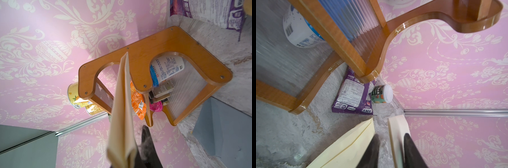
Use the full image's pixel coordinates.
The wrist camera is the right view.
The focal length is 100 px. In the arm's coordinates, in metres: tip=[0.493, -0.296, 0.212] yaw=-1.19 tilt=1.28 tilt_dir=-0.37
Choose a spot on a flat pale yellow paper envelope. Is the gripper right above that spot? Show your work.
Flat pale yellow paper envelope: at (345, 153)
Spot straight below the gripper: (292, 128)
Gap right in the image: about 0.119 m
Gap up in the image: about -0.069 m
Image right, in the arm's axes = (cos(yaw), sin(yaw)) = (cos(-1.19), sin(-1.19)) = (0.372, -0.928)
Image up, in the arm's axes = (-sin(yaw), cos(yaw)) = (0.928, 0.372)
Move = gap right * image right + gap up * image up = 0.119 * (0.372, -0.928) + (-0.069) * (0.928, 0.372) = (-0.020, -0.136) m
New position = tip + move = (0.493, -0.296) + (-0.020, -0.136) = (0.473, -0.432) m
Distance to move = sqrt((-0.020)^2 + (-0.136)^2) = 0.137 m
Lined up (within 0.02 m)? 0.137 >= 0.02, so no
